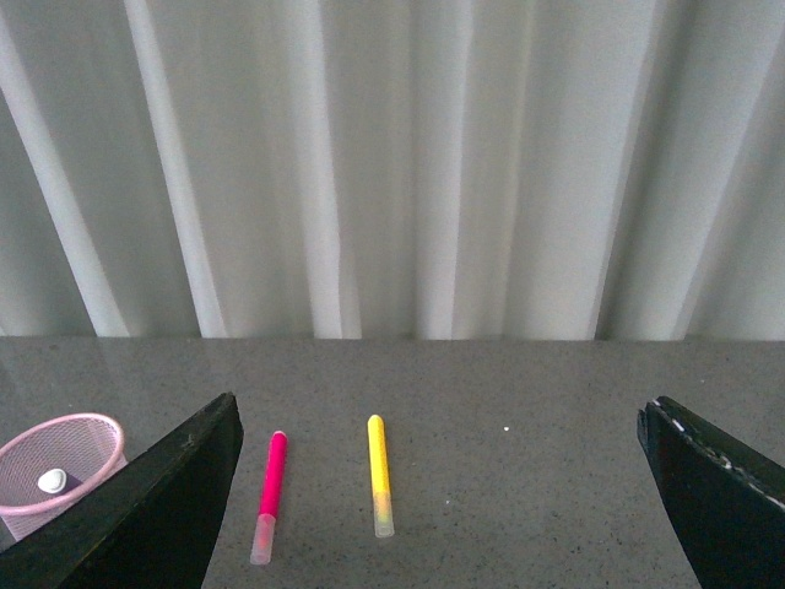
Are my finger tips less than 900 millimetres off from the yellow marker? Return JSON.

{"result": true}

Need depth of the pink pen from the camera. Answer in mm. Return JSON.

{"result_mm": 432}

What's the lateral misalignment of the pink pen relative to the jaws in mm? Return JSON. Count right as positive.

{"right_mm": -114}

